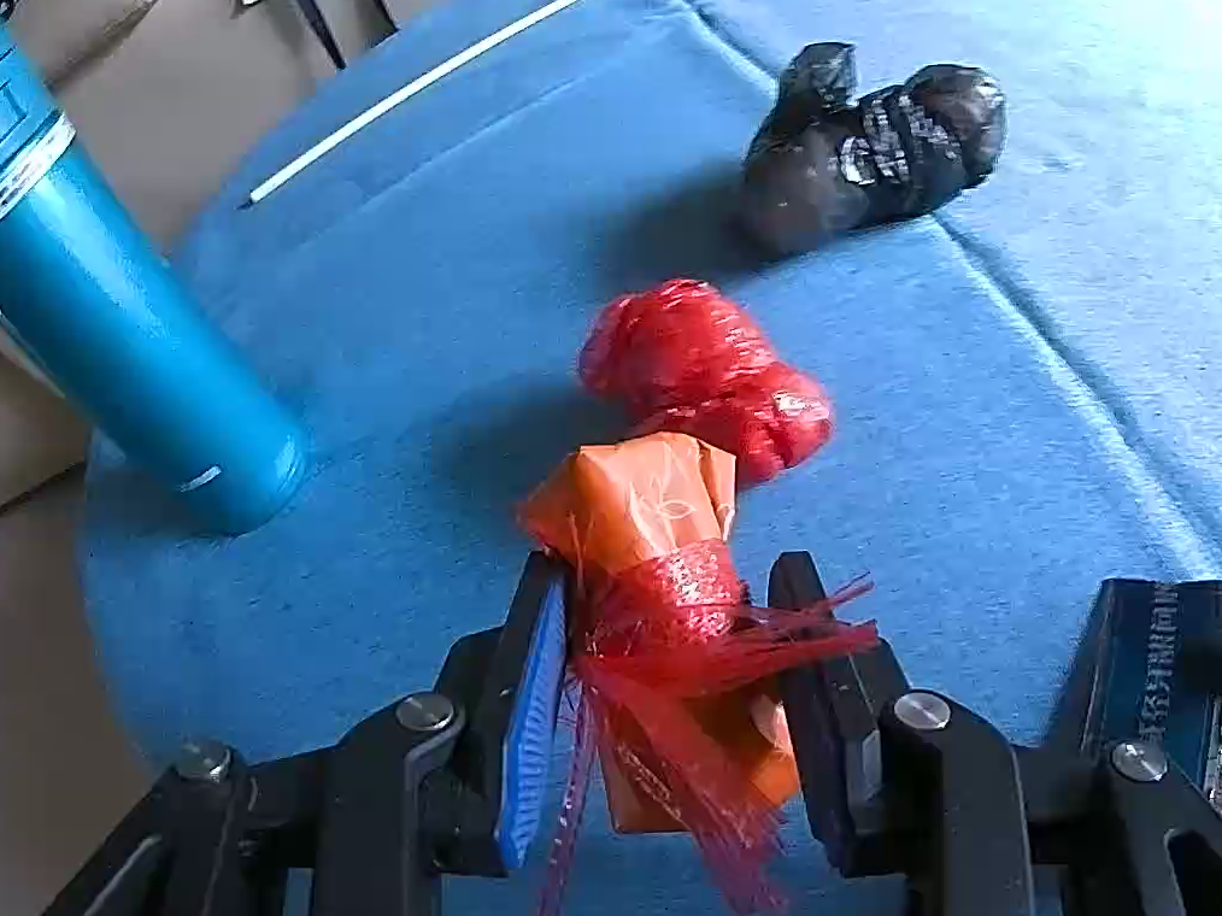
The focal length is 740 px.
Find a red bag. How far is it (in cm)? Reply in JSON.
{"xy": [706, 377], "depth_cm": 21.7}
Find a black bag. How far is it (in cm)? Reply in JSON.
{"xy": [875, 148], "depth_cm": 26.5}
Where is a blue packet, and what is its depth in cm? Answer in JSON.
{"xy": [1218, 691], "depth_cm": 13.6}
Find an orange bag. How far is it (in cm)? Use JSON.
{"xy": [664, 522], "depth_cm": 11.2}
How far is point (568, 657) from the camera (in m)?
0.105
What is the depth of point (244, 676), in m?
0.222
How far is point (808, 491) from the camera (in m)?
0.227
